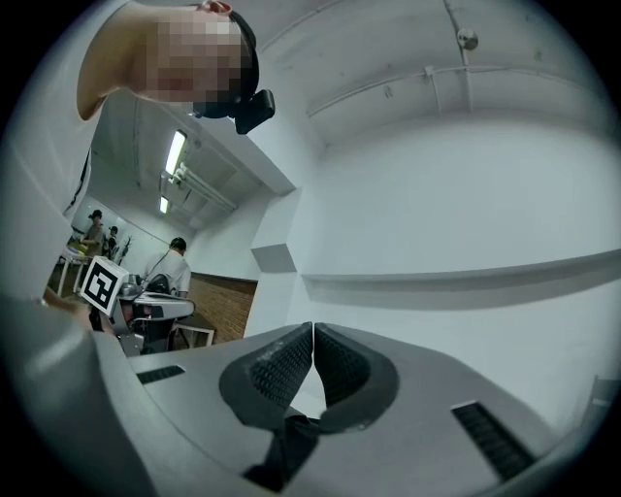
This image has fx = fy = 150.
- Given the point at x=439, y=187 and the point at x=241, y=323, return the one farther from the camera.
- The point at x=241, y=323.
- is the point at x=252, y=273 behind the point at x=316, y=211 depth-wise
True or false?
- True.
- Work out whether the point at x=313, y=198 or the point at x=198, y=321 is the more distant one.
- The point at x=198, y=321.
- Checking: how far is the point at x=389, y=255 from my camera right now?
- 74 cm.
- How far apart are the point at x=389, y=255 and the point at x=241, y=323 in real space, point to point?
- 170 cm.
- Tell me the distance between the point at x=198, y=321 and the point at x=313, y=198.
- 247 cm.
